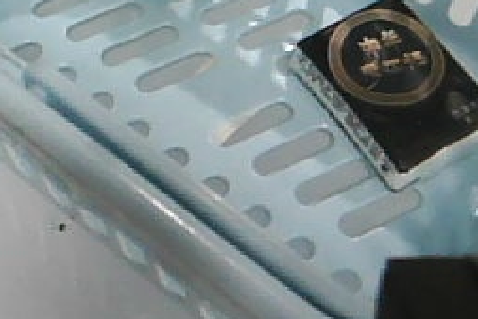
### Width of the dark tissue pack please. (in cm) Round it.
From the image, the width of the dark tissue pack is estimated at 7 centimetres.

